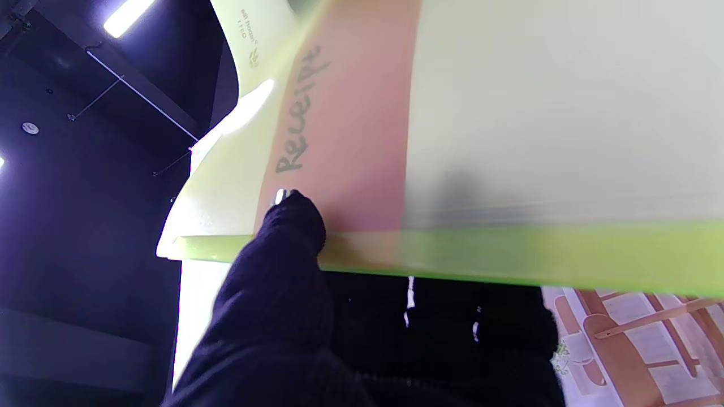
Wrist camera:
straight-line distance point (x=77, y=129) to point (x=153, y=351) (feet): 7
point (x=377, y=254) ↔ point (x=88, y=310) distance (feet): 10
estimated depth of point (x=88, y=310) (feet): 7
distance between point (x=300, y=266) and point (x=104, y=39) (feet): 12
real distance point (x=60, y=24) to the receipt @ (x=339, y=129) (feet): 11
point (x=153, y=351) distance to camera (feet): 8
